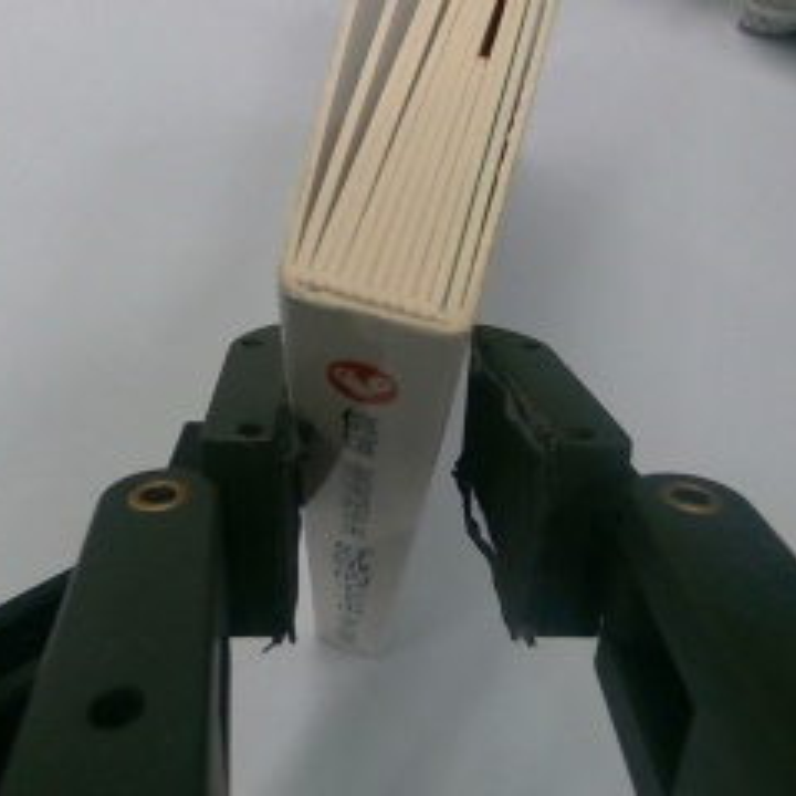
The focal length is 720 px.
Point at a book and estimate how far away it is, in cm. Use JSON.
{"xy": [416, 184], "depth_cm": 7.6}
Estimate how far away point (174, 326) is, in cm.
21.2
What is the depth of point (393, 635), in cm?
17.0
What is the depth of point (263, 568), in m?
0.084
